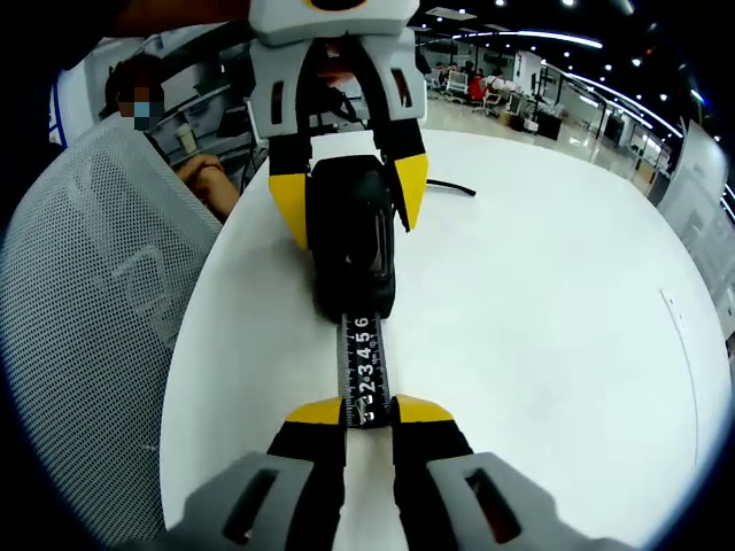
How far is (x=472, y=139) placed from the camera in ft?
1.292

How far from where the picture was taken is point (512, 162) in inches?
13.05

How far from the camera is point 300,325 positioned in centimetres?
15.9

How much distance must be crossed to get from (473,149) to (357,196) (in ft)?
1.195

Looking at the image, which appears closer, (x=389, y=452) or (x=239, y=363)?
(x=389, y=452)

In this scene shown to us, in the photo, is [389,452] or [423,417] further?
[389,452]

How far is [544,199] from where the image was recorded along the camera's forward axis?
261mm

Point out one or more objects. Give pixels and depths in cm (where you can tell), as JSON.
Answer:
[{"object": "blade", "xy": [365, 370], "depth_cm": 12.3}, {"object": "thin black cable", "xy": [456, 183]}]

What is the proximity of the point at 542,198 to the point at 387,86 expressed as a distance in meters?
0.279

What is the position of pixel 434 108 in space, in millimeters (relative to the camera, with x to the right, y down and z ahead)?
(1122, -3102, 3382)

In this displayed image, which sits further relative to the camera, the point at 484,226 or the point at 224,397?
the point at 484,226

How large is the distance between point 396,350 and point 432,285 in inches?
2.31

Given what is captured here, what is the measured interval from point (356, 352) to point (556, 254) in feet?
0.714

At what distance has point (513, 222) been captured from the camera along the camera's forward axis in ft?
0.735

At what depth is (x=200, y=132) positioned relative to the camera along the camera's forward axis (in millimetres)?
873

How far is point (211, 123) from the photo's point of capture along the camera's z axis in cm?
86.1

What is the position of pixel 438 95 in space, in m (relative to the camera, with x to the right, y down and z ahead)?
(1.409, -3.962, 3.857)

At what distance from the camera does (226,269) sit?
0.639ft
